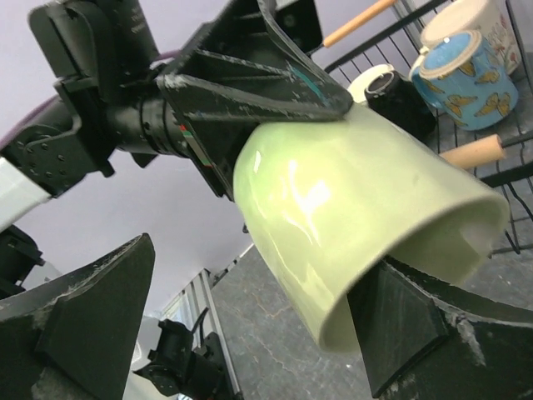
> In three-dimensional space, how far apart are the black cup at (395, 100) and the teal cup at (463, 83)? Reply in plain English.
Somewhere around 0.098 meters.
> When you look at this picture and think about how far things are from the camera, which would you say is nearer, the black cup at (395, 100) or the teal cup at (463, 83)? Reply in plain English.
Closer: the teal cup
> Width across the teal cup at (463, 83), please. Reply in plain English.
My estimate is 0.111 meters.
